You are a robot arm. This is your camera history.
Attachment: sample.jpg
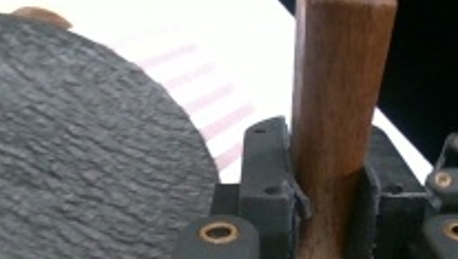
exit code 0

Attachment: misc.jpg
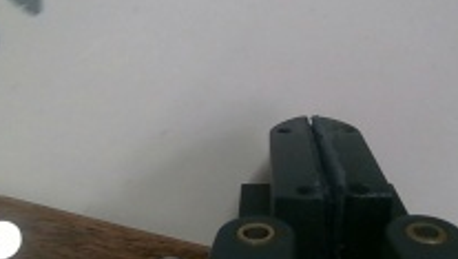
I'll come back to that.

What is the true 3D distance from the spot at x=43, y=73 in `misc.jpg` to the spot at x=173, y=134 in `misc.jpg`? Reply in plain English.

It comes to 3.0 cm.

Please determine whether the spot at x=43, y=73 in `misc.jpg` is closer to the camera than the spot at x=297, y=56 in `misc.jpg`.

Yep

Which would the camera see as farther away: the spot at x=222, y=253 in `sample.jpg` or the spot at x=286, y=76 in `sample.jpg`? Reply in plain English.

It's the spot at x=286, y=76 in `sample.jpg`.

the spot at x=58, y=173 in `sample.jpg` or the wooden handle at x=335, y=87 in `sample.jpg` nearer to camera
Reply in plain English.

The closer one is the wooden handle at x=335, y=87 in `sample.jpg`.

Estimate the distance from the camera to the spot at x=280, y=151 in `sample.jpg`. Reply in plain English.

Somewhere near 9.6 cm.

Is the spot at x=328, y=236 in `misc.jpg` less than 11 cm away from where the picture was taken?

Yep

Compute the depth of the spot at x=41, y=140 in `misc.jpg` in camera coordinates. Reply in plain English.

Estimated at 9.9 cm.

